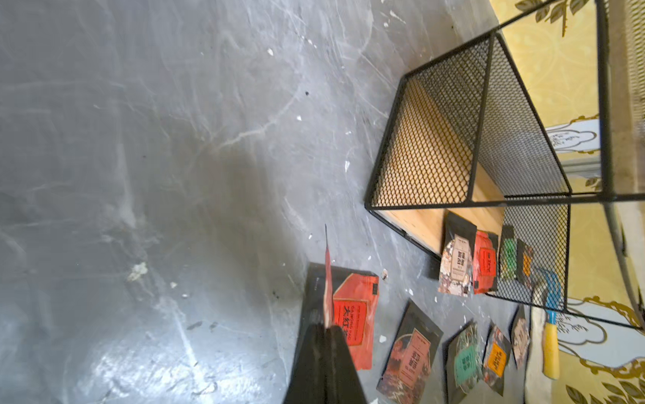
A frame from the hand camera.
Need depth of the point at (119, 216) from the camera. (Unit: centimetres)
Estimated at 13 centimetres.

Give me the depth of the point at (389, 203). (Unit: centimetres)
22 centimetres from the camera.

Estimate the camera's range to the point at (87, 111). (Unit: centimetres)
13 centimetres or so.

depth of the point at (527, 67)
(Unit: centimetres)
57 centimetres or so.

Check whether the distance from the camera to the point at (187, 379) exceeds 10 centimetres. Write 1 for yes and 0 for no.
1

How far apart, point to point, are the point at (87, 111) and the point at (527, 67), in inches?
About 30 inches.

